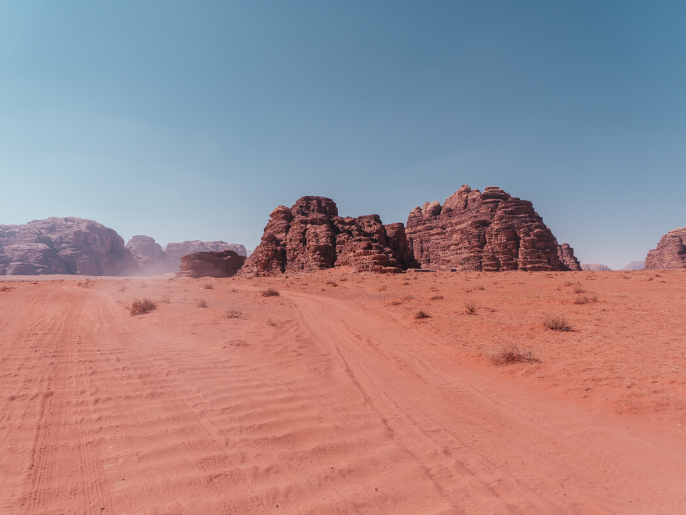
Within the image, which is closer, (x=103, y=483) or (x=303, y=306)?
(x=103, y=483)

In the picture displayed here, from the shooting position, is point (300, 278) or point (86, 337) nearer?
point (86, 337)

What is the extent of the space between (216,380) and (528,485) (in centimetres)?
457

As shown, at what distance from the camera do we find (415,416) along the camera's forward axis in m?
4.38

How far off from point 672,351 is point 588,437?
4.97 m

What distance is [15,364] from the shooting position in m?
5.28

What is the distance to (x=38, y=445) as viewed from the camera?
303 cm

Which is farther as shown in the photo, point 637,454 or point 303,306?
point 303,306

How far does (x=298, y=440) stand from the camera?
353cm

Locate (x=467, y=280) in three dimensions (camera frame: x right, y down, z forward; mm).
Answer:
(11890, 2300, 29491)

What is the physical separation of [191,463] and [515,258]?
6309 centimetres

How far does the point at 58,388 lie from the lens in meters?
4.41

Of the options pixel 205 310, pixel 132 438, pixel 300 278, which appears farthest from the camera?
pixel 300 278

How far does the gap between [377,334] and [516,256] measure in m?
56.5

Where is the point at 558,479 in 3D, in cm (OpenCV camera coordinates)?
(219, 227, 318)

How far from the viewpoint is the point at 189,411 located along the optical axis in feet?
13.1

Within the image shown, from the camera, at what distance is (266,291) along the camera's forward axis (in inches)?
820

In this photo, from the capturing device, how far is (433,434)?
3.90 metres

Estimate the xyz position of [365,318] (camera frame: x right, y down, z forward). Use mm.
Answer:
(882, 2502, 12261)

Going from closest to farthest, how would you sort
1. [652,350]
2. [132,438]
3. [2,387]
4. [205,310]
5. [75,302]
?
[132,438] → [2,387] → [652,350] → [205,310] → [75,302]

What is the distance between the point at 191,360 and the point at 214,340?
1.87 metres

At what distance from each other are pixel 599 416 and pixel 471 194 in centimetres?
7934

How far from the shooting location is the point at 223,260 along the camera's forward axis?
6289 centimetres
